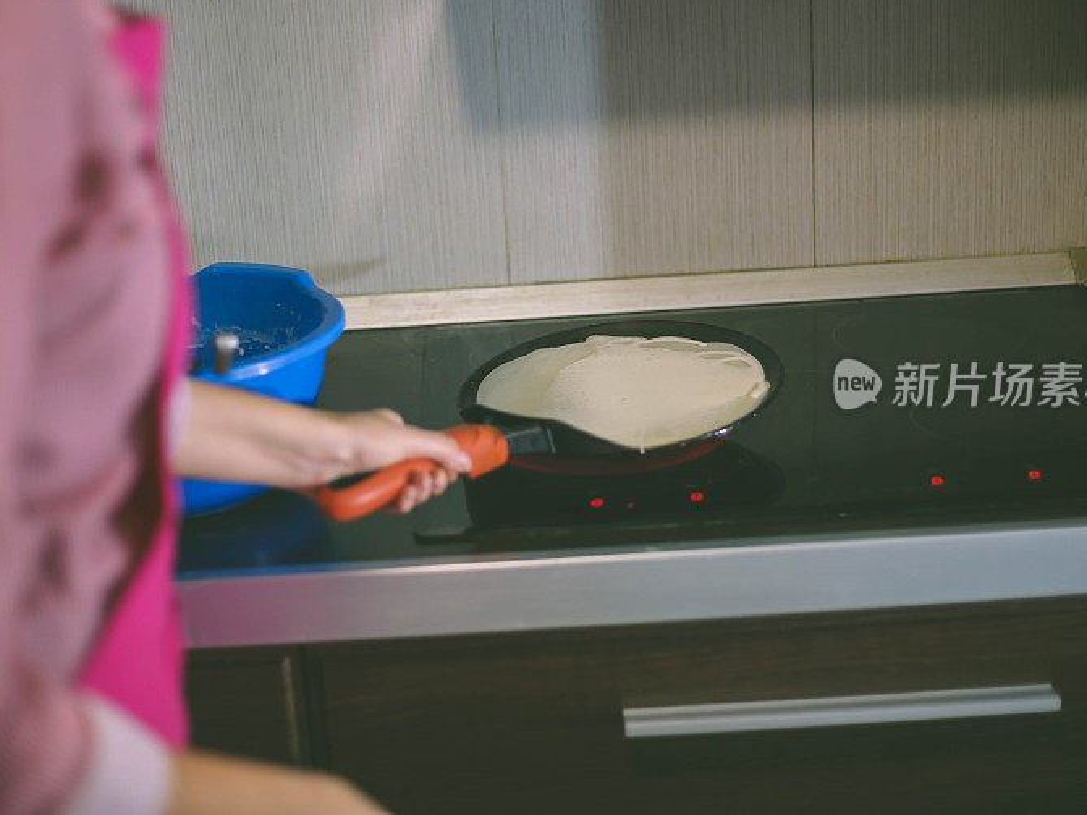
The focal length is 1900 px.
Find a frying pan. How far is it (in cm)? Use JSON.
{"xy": [554, 435], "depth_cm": 146.8}
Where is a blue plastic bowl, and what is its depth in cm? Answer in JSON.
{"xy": [266, 346], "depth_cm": 166.7}
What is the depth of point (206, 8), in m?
1.799
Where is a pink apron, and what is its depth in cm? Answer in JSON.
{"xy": [149, 589], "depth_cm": 112.0}
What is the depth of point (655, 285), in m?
1.885
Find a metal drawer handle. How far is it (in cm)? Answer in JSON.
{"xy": [838, 710], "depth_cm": 143.4}
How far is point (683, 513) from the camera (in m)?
1.433
